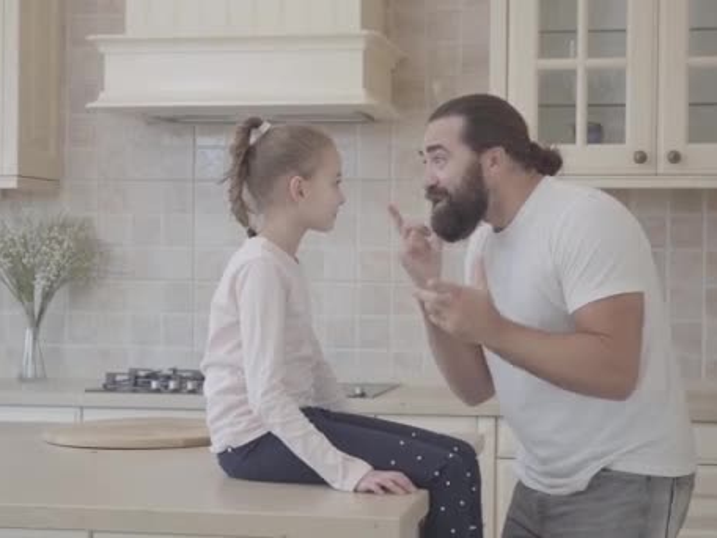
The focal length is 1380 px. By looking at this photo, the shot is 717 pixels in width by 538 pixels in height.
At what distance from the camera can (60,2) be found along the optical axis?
4.30 metres

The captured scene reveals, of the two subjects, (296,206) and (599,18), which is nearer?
(296,206)

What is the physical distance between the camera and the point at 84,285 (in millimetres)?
4328

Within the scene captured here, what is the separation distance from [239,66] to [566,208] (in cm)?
182

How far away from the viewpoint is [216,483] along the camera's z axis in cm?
206

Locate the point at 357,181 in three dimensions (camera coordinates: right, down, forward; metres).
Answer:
(0.00, -0.26, 4.17)

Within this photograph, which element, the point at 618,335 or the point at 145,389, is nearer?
the point at 618,335

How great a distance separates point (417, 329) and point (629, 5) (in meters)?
1.14

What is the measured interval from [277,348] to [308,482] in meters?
0.20

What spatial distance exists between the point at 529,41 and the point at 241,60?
790mm

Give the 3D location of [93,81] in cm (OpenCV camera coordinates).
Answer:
(-83, -59, 433)

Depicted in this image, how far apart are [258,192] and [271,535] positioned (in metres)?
0.68

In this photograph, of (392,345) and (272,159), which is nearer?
(272,159)

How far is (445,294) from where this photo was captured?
6.60 ft

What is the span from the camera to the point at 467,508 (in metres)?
2.06

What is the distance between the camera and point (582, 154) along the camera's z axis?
12.1 feet

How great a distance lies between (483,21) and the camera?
4104 mm

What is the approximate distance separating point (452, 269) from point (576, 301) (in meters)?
2.01

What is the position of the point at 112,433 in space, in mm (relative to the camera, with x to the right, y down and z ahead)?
(-437, 292, 2469)

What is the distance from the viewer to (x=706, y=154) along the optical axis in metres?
3.64

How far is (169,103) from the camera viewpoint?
12.6 feet
